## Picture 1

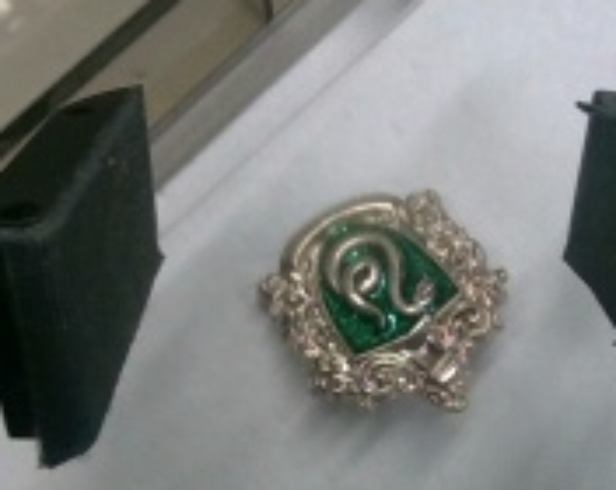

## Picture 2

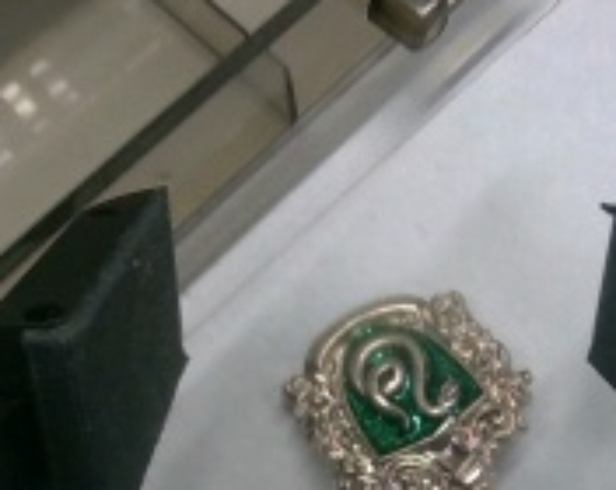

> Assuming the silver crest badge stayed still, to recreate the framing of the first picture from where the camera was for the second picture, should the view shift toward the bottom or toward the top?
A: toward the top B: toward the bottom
B
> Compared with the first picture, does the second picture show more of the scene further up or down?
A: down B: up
B
